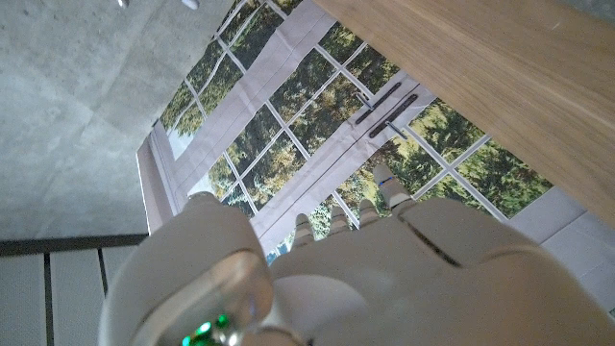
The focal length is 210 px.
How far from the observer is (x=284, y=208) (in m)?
0.544

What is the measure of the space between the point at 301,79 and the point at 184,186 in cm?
52.0

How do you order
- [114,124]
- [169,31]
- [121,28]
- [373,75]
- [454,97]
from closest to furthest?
[454,97], [373,75], [121,28], [169,31], [114,124]

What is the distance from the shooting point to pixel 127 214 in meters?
1.279

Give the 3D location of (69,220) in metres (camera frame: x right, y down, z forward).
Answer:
(-1.190, 0.198, 1.093)

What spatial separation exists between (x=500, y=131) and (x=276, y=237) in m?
0.485

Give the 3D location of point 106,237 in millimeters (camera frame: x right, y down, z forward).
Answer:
(-1205, 335, 1312)

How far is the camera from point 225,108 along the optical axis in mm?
716

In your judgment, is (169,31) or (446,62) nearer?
(446,62)

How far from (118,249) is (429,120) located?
1749mm

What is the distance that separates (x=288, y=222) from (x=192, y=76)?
2.220 ft

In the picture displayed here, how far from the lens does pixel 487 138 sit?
39.4cm

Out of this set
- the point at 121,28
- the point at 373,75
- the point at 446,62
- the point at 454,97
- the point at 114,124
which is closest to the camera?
the point at 446,62

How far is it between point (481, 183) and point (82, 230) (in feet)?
5.720

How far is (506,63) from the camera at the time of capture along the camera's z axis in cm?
25.7

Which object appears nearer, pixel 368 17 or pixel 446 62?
pixel 446 62

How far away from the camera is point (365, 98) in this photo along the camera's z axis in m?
0.505

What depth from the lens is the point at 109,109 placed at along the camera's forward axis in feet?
2.808

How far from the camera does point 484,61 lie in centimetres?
28.1

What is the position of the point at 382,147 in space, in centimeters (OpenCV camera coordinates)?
(17.4, -6.2, 46.4)

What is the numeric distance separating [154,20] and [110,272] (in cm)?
129.0

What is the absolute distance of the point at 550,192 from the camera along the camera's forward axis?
1.141 feet

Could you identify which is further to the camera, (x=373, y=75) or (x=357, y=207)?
(x=373, y=75)
